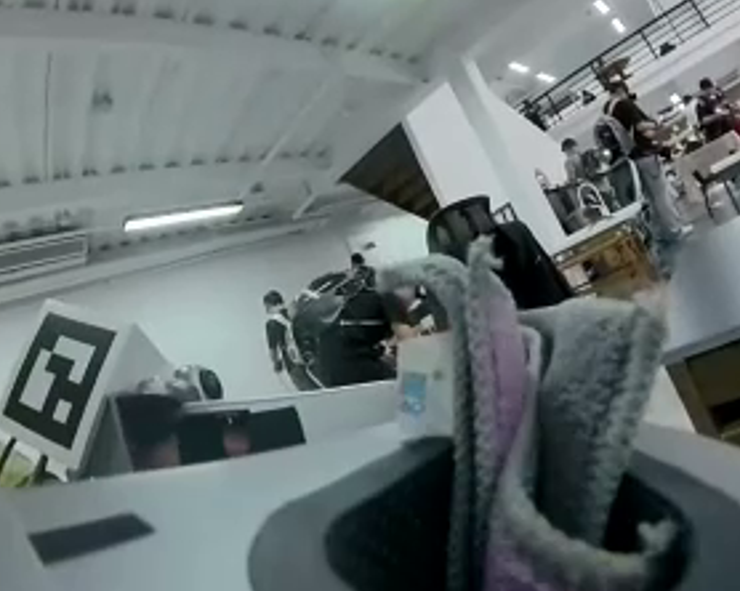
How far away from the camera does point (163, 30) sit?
2.00 m

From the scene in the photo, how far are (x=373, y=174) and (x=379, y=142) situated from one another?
544 mm

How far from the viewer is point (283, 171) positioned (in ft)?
14.01

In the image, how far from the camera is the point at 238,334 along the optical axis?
5.06 metres

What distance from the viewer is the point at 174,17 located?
200.8 cm

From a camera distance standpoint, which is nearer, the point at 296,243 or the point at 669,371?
the point at 669,371

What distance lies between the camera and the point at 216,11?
208.6 centimetres

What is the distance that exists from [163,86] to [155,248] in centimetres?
247.3

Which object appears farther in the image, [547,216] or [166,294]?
[166,294]

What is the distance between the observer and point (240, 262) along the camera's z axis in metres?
5.27

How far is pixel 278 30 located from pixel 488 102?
1.74 metres

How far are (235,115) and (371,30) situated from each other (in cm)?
131.5

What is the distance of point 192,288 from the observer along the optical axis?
4892 millimetres

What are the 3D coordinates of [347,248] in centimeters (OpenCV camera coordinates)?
(-33.7, -65.9, 596.5)

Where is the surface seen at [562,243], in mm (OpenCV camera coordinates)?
(1420, -358, 2747)

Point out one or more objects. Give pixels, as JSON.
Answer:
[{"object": "cloth", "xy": [525, 491]}]

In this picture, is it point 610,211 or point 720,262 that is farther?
point 610,211

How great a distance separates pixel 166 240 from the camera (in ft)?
15.56
